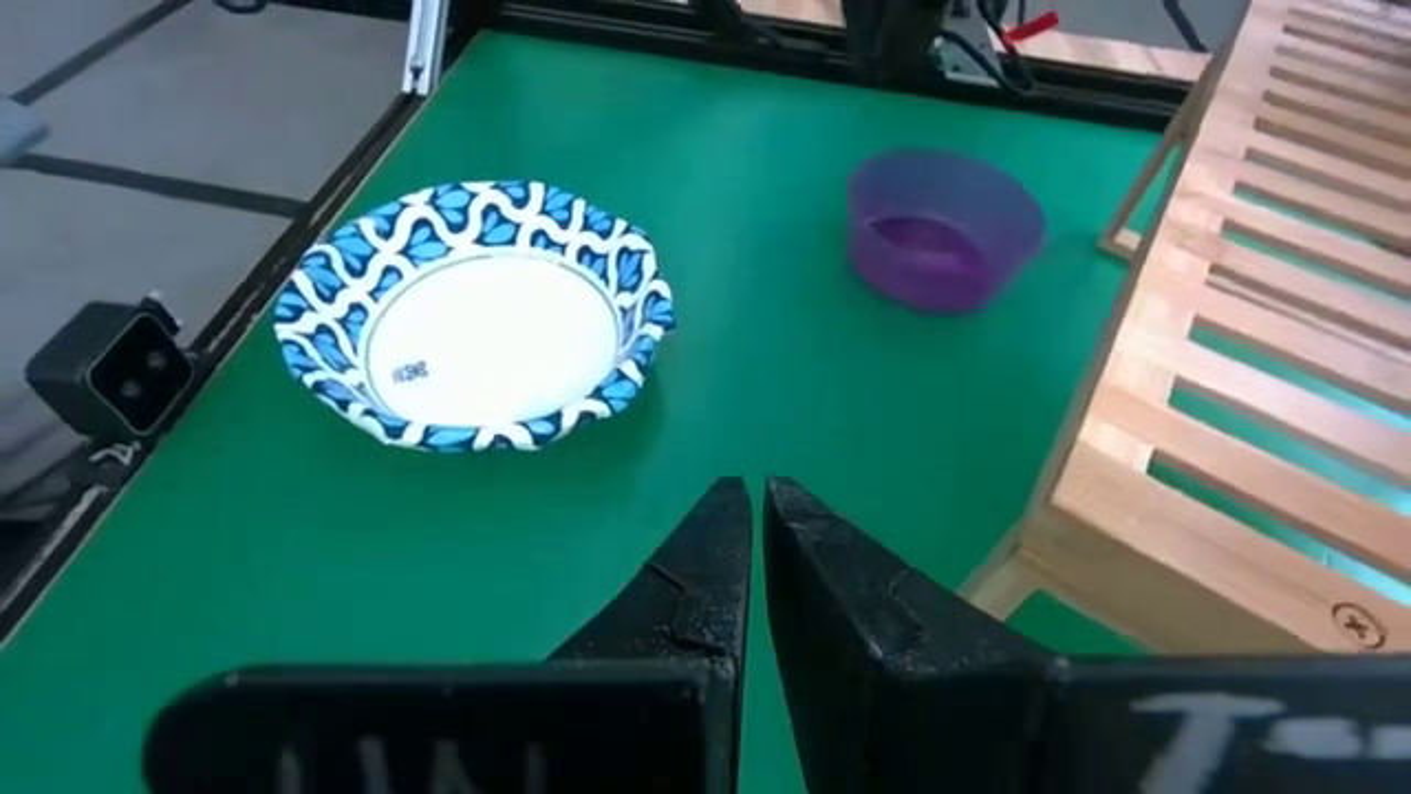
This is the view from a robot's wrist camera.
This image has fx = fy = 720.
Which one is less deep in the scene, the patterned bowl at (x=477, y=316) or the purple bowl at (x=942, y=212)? The patterned bowl
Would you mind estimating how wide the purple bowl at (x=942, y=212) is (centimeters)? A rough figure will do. 12cm
